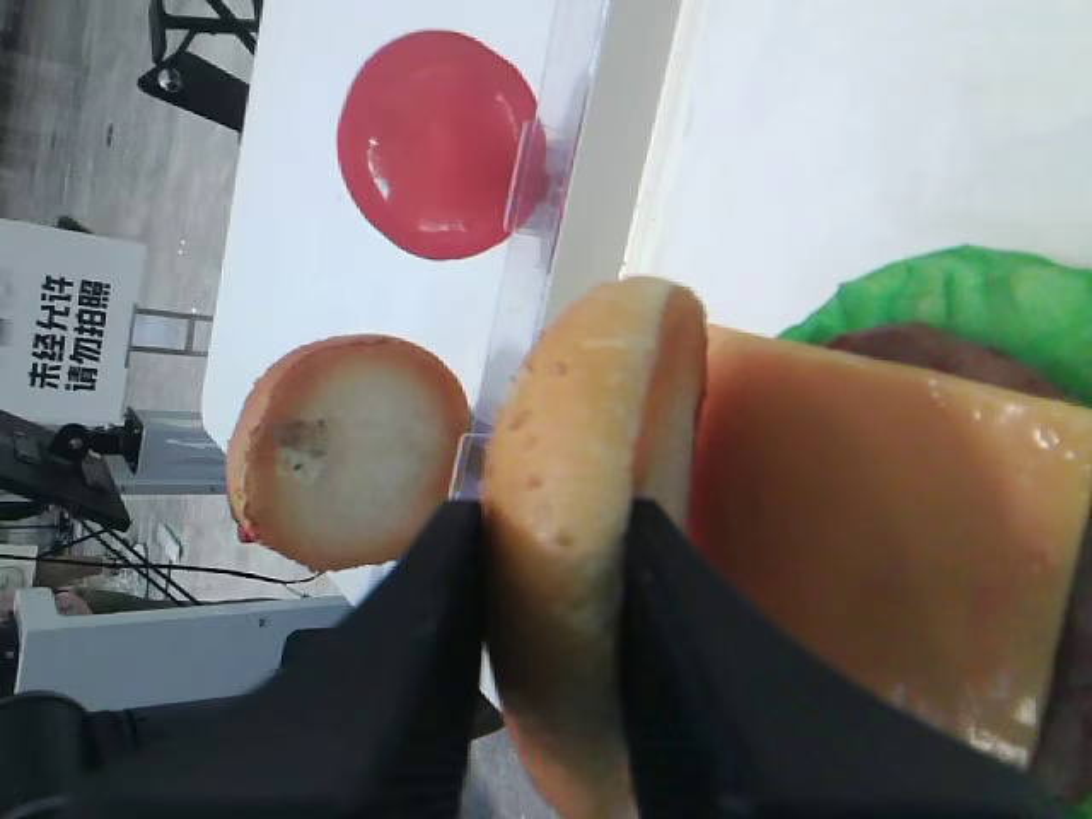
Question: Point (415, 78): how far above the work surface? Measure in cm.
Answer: 6.6

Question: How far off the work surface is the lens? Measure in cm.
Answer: 19.5

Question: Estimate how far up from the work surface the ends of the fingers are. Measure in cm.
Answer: 11.9

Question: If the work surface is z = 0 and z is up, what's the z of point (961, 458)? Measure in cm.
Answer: 5.5

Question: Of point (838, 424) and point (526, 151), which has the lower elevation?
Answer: point (526, 151)

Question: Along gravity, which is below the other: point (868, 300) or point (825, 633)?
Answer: point (868, 300)

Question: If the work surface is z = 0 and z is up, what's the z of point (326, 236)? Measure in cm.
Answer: 0.0

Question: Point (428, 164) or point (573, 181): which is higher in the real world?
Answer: point (428, 164)

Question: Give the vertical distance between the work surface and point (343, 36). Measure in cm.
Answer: 0.0

